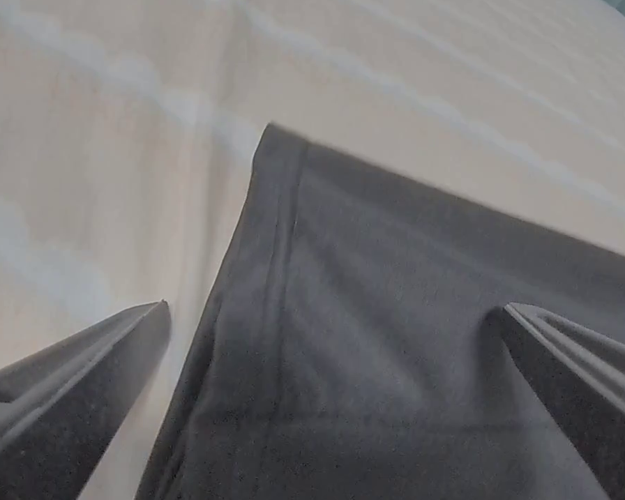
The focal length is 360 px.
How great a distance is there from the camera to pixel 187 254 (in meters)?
0.102

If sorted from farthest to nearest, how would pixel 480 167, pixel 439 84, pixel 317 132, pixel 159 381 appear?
1. pixel 439 84
2. pixel 480 167
3. pixel 317 132
4. pixel 159 381

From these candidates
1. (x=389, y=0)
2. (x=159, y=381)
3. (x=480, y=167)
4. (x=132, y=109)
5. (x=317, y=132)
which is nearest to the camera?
(x=159, y=381)

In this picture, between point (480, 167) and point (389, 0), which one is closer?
point (480, 167)

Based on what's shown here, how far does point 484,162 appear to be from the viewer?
16.5cm

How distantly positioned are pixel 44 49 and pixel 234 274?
0.383ft

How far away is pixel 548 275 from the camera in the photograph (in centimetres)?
13.9

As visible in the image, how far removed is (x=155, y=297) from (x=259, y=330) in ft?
0.097

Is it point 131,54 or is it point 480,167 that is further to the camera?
point 480,167

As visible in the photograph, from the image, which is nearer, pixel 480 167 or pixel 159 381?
pixel 159 381

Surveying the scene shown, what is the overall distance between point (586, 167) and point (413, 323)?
0.590 feet

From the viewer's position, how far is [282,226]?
11.4 centimetres

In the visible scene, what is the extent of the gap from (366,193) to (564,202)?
0.399ft

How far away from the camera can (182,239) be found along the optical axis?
10.4 centimetres

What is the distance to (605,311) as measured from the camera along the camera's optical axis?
5.09 inches

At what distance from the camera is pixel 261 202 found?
0.117 m

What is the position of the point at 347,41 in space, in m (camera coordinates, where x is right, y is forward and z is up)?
(0.019, 0.174, 0.112)

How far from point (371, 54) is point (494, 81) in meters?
0.096

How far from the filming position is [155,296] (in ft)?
0.322

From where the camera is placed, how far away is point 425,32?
0.684 ft

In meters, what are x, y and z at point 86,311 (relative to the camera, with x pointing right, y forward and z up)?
(-0.060, 0.091, -0.019)

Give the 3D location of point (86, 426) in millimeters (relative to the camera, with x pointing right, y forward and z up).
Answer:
(-46, 69, -39)

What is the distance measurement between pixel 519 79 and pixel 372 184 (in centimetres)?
18.3
